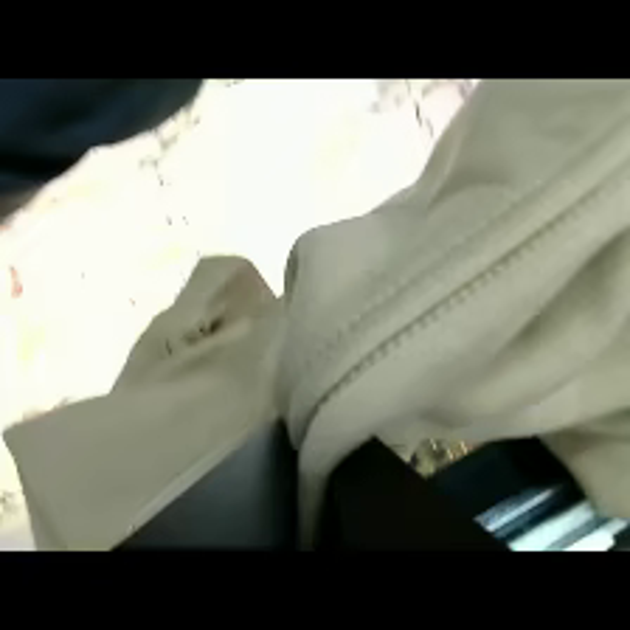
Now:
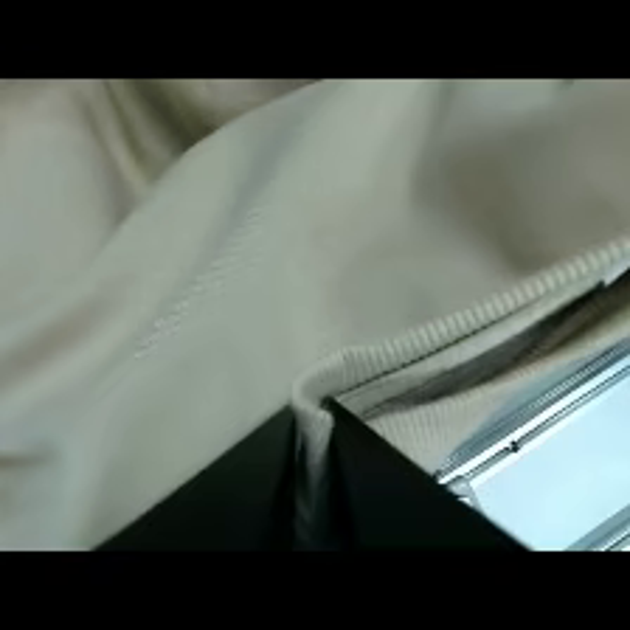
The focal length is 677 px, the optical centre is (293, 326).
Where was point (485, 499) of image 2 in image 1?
out of view
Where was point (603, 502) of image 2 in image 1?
out of view
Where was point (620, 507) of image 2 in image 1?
out of view
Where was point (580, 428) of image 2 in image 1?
out of view
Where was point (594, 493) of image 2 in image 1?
out of view
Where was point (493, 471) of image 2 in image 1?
out of view
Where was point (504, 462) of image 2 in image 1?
out of view
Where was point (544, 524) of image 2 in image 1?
out of view
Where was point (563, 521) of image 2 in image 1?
out of view
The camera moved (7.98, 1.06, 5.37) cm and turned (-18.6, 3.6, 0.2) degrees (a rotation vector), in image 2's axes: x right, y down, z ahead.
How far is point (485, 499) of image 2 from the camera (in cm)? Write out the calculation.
Same point in image 1: out of view, so can't triangulate
Estimated depth ≈ 44.7 cm
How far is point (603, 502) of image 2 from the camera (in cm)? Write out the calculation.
Same point in image 1: out of view, so can't triangulate
Estimated depth ≈ 47.3 cm
